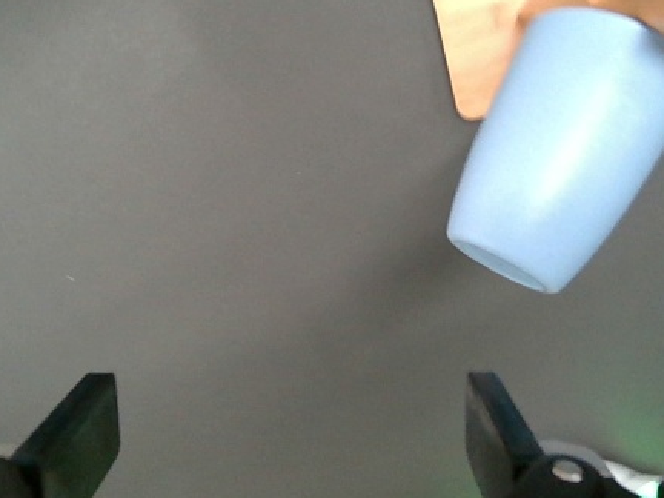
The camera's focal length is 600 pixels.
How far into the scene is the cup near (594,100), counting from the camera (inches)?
8.9 in.
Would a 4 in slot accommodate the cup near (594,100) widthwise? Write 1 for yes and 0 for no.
1
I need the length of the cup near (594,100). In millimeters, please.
110 mm.
